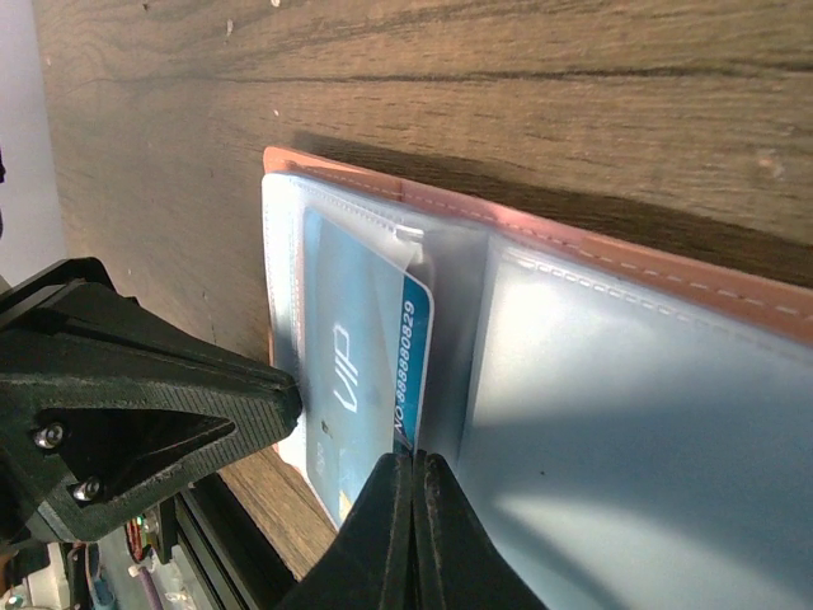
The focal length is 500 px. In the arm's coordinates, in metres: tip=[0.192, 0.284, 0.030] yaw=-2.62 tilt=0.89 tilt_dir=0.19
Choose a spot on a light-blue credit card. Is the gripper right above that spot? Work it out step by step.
Light-blue credit card: pixel (369, 311)
Going straight down, the gripper lands at: (461, 461)
Error right in the picture ≈ -0.014 m
Error up in the picture ≈ 0.031 m
Picture right, in the arm's axes = (cos(yaw), sin(yaw)) = (cos(-2.62), sin(-2.62)) = (-0.867, -0.498)
Picture up, in the arm's axes = (-sin(yaw), cos(yaw)) = (0.498, -0.867)
Move = error right × picture right + error up × picture up = -0.014 × (-0.867, -0.498) + 0.031 × (0.498, -0.867) = (0.028, -0.020) m
Goal = tip + move = (0.192, 0.284) + (0.028, -0.020) = (0.220, 0.264) m
Length of the move = √(0.028² + (-0.020)²) = 0.034 m
Lined up (within 0.02 m)? 0.034 ≥ 0.02, so no
